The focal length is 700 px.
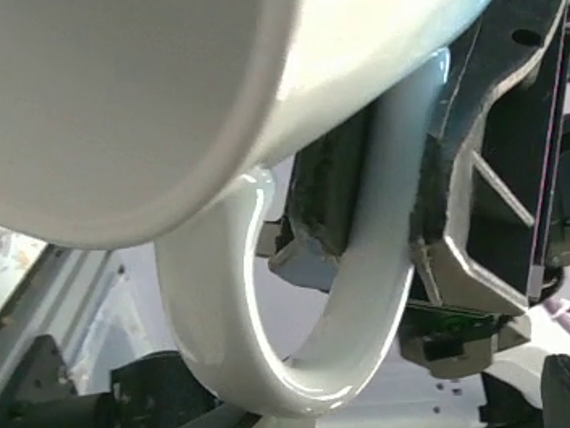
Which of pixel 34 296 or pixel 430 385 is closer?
pixel 430 385

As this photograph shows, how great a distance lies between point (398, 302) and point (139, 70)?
0.201 feet

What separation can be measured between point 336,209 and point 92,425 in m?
0.417

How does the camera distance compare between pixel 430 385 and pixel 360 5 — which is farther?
pixel 430 385

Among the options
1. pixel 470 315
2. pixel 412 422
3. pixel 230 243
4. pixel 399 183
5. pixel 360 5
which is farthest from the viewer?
pixel 412 422

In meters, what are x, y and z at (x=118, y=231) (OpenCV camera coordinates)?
(-0.017, 0.002, 0.079)

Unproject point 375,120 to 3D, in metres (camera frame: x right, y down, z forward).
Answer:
(0.016, -0.016, 0.119)

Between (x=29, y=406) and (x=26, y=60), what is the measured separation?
479 mm

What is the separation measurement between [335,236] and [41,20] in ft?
0.190

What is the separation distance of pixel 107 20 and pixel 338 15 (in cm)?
2.5

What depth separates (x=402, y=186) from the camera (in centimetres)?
11.6

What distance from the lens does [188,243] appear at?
0.093m

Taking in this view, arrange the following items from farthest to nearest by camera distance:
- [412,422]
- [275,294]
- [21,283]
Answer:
1. [275,294]
2. [21,283]
3. [412,422]

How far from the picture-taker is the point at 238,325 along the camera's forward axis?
0.093 metres

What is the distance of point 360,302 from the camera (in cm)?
11.8

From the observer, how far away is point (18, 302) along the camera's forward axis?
1.912 ft

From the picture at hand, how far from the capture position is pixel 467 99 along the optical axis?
129 mm

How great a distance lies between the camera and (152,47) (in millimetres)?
72

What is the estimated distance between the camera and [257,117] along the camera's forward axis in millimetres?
64

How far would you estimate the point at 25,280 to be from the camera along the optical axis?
605 mm

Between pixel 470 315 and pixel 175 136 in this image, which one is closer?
pixel 175 136

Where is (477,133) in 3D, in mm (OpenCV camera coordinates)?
(36, -15, 128)
